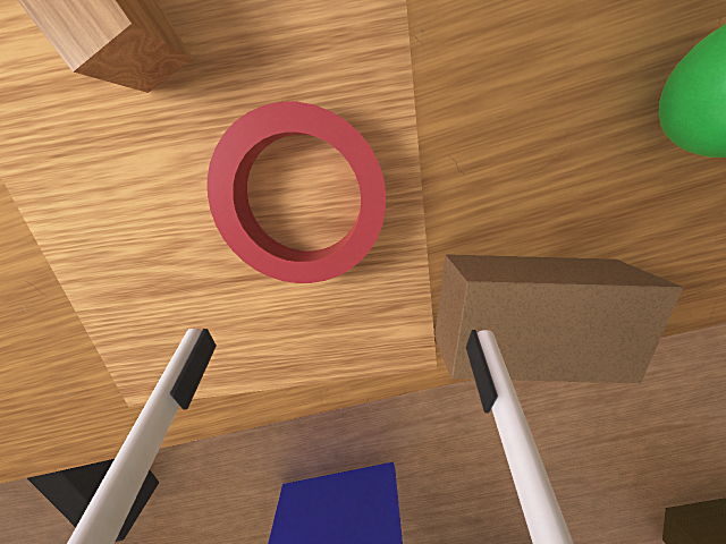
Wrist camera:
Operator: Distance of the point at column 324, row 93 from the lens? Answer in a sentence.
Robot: The picture puts the point at column 324, row 93 at a depth of 18.3 cm.
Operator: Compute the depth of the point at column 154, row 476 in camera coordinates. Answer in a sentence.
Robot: The point at column 154, row 476 appears at a camera distance of 147.5 cm.
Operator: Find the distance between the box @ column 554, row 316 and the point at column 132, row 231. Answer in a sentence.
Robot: Between the box @ column 554, row 316 and the point at column 132, row 231, the distance is 28.1 cm.
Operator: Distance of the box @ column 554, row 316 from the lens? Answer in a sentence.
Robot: The estimated depth of the box @ column 554, row 316 from the camera is 18.1 cm.
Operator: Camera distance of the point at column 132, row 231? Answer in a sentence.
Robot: In camera coordinates, the point at column 132, row 231 has a depth of 21.4 cm.
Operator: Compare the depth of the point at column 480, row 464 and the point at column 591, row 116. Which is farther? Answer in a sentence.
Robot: Out of the point at column 480, row 464 and the point at column 591, row 116, the one further from the camera is the point at column 480, row 464.
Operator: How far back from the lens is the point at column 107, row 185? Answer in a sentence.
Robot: Along the camera's viewing axis, the point at column 107, row 185 is 20.3 cm out.
